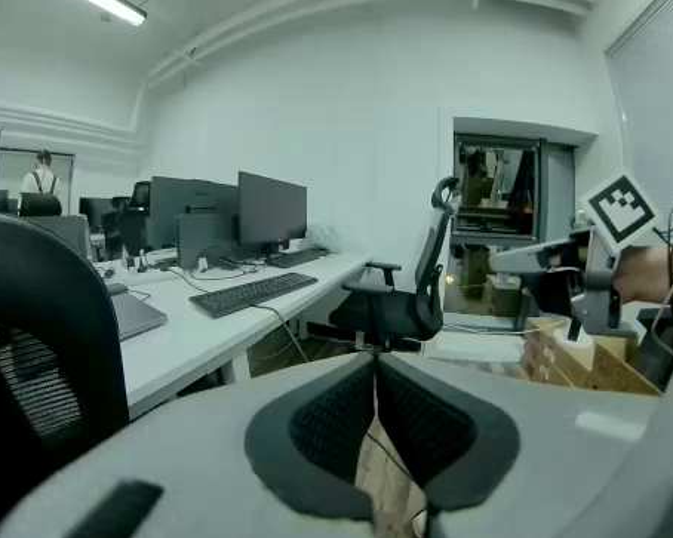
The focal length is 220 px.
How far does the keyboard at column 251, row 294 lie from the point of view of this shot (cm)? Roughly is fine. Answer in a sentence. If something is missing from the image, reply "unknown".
The camera depth at the keyboard at column 251, row 294 is 68 centimetres.

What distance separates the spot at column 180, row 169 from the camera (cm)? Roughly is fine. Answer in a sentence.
From the look of it, the spot at column 180, row 169 is 233 centimetres from the camera.

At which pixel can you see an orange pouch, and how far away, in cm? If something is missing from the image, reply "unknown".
unknown

